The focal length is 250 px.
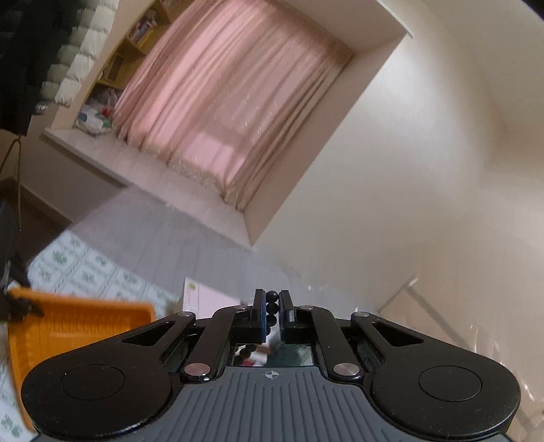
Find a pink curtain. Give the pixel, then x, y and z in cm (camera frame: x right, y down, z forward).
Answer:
(220,102), at (-39.9, -105.2, 179.6)

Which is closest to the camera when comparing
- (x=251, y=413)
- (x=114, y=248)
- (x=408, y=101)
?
(x=251, y=413)

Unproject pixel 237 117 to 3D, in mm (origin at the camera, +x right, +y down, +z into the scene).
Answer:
(-272, -942, 1871)

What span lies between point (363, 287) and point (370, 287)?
0.215ft

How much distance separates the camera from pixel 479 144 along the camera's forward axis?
4.679 feet

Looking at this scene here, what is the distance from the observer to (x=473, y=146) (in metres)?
1.426

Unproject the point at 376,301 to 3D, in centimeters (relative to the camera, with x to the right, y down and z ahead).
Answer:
(82.7, 51.7, 184.1)

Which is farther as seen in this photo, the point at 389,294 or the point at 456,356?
the point at 389,294

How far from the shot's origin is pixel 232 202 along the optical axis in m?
2.048

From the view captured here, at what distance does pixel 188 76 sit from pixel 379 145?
1.510 meters

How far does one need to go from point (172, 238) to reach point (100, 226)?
316mm

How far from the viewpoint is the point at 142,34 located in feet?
4.428

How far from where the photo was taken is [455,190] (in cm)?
154.7

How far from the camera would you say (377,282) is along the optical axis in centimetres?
176.1

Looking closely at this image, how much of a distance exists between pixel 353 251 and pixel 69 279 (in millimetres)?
1522

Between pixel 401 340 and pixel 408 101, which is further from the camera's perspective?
pixel 408 101

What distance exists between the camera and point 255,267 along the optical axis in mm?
1238

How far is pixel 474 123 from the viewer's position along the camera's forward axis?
1.350m
